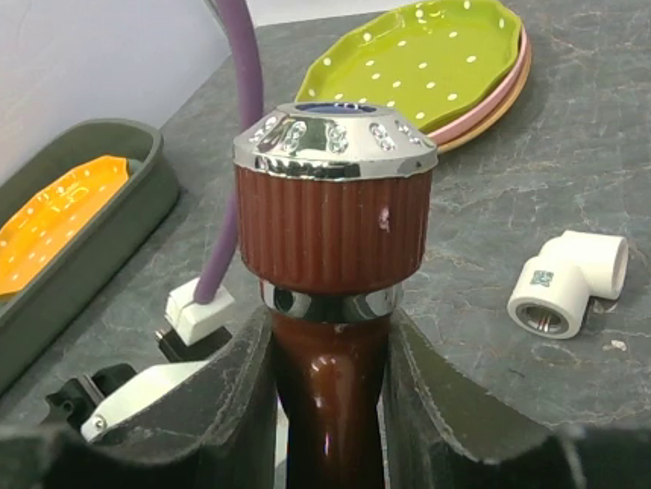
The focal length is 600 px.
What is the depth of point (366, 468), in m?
0.115
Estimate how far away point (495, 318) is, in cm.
34.7
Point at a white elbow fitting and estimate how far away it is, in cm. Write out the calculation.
Location: (578, 266)
Opposite edges: (519, 323), (619, 237)
Size in the image = sqrt((619 - 519)^2 + (323 - 237)^2) = 132 px
True size ≈ 6.9 cm
Distance from the camera = focal length * true size / size in the image = 600 * 6.9 / 132 = 31.4 cm
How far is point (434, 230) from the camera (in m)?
0.417
